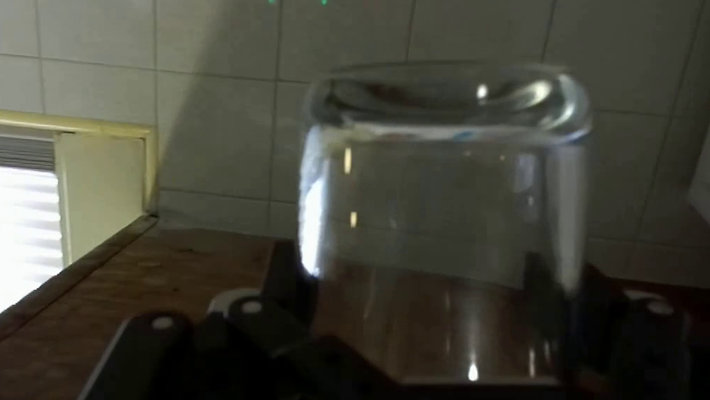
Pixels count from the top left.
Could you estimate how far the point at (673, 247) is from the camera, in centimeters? 48 cm
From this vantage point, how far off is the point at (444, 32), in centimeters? 43 cm
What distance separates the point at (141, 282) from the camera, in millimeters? 371 mm
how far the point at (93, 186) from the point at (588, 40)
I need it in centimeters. 46 cm
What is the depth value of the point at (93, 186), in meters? 0.49 m
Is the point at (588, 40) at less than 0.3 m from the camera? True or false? false
